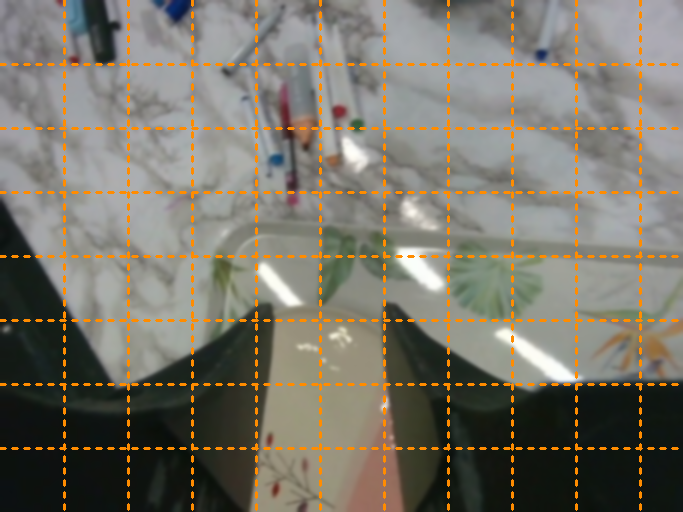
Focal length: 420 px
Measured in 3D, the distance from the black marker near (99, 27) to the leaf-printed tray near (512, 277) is 499mm.
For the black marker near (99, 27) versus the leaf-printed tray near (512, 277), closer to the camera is the leaf-printed tray.
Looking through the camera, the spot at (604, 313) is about 297mm away.
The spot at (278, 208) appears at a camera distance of 385mm.
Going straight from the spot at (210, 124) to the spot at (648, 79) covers 377mm.
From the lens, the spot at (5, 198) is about 485mm away.
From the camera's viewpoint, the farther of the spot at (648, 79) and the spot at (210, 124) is the spot at (210, 124).
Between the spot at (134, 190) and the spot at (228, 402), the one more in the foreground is the spot at (228, 402).
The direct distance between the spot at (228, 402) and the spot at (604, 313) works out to 295mm.
